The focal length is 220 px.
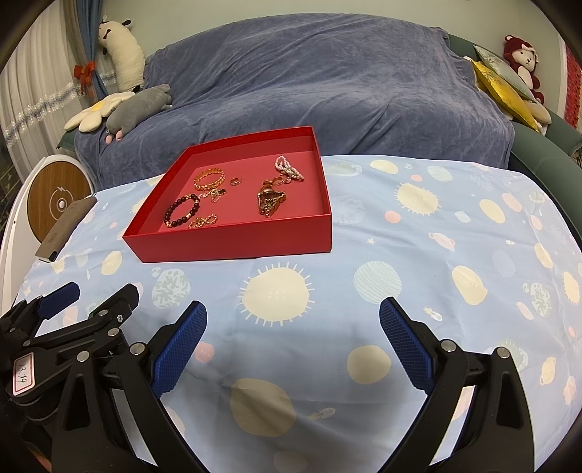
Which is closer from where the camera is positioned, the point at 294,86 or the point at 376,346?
the point at 376,346

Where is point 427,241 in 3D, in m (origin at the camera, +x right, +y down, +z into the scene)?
(0.153, 0.006, 0.218)

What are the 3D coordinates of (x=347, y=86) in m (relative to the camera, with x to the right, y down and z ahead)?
(0.246, -0.655, 0.797)

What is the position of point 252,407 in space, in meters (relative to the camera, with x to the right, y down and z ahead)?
(-0.029, 0.129, 0.131)

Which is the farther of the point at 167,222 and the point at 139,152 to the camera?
the point at 139,152

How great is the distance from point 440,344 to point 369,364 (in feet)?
0.344

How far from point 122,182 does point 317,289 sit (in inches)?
45.44

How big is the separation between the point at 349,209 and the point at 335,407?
0.215m

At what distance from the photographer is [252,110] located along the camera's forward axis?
2.359 ft

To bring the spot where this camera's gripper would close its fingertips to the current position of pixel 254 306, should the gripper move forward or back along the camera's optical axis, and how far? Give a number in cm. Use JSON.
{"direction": "forward", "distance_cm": 6.5}

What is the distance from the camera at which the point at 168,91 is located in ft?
3.256

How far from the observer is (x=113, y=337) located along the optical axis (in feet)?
0.234

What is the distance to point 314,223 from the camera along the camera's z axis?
0.196m

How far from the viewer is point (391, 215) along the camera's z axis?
25.1 centimetres

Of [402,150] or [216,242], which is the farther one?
[402,150]

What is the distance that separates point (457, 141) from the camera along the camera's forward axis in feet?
2.111

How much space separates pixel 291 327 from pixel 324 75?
1113mm

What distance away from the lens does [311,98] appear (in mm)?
701

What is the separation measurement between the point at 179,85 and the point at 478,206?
1571 mm

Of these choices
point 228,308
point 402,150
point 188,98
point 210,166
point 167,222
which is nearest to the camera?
point 228,308

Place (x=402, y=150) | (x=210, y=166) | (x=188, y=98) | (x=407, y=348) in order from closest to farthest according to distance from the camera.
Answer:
(x=407, y=348) < (x=210, y=166) < (x=402, y=150) < (x=188, y=98)

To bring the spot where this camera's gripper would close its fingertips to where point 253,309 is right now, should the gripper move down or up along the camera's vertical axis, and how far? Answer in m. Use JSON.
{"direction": "down", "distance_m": 0.030}

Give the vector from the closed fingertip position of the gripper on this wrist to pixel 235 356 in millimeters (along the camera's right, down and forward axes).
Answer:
(-47, 63, 34)

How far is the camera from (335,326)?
174mm

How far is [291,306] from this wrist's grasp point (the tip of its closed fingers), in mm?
67

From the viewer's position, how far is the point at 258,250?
223 mm

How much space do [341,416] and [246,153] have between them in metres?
0.408
